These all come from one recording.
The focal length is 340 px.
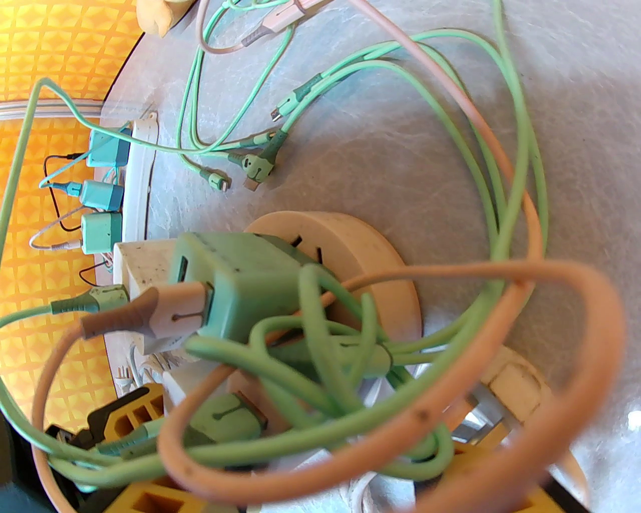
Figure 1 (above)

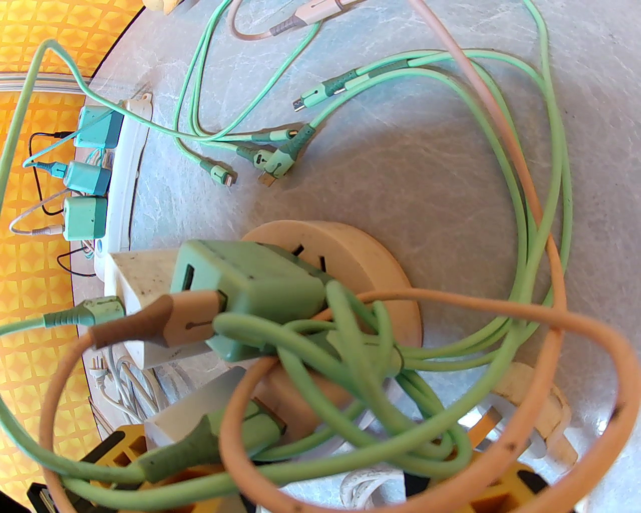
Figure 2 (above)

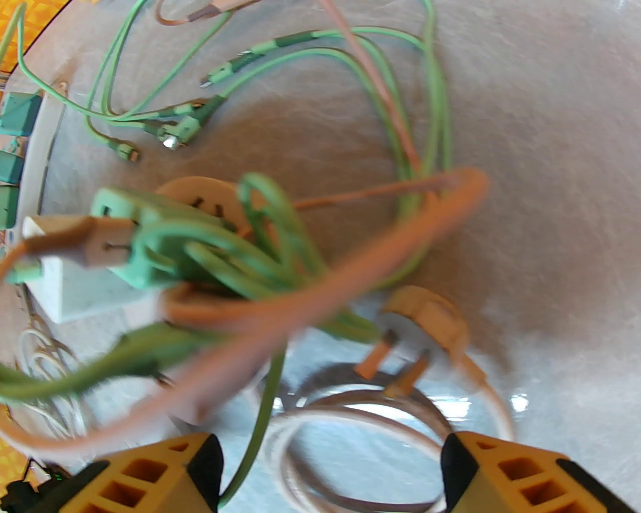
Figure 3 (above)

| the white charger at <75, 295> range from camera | 3.9 in. |
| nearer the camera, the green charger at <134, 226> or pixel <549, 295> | The green charger at <134, 226>. |
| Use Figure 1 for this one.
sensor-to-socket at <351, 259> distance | 4.6 in. |
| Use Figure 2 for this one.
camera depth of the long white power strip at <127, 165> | 10.6 in. |
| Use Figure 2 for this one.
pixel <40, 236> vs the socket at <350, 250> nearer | The socket at <350, 250>. |
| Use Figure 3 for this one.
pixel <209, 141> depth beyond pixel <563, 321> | 1.7 in. |
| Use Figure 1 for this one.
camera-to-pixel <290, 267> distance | 4.5 in. |
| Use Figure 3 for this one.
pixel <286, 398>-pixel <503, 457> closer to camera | Pixel <503, 457>. |
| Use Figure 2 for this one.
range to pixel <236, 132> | 7.6 in. |
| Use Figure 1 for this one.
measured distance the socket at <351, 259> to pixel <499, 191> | 2.3 in. |
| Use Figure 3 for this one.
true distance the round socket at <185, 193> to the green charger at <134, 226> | 2.3 in. |
